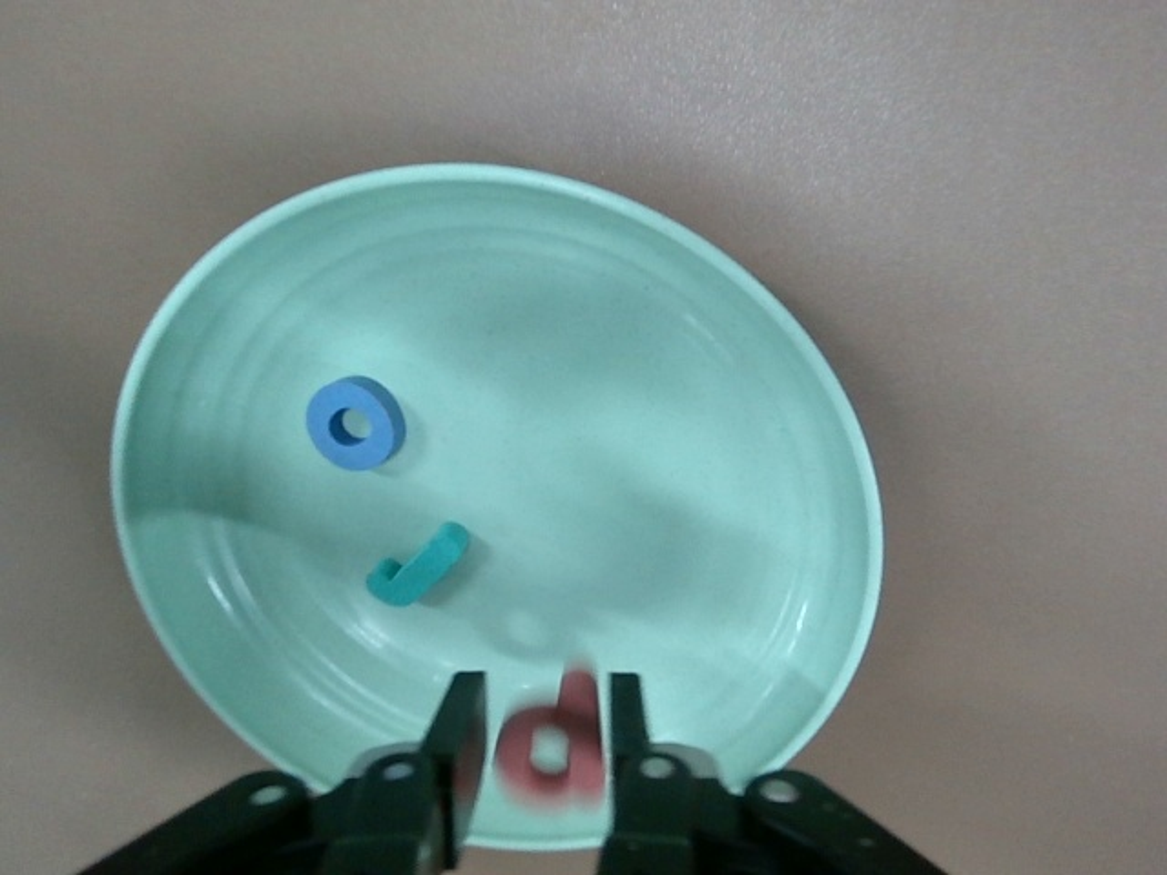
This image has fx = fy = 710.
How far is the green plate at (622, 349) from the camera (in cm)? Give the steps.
Actual size ≈ 19.2 cm
Opposite edges: (132, 365), (865, 643)
Size in pixels = √((865 − 132)² + (643 − 365)²) = 784 px
Depth = focal length × actual size ÷ size in pixels = 710 × 19.2 ÷ 784 = 17.4 cm
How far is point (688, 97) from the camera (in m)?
0.161
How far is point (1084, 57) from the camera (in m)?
0.151
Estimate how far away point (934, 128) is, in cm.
15.8
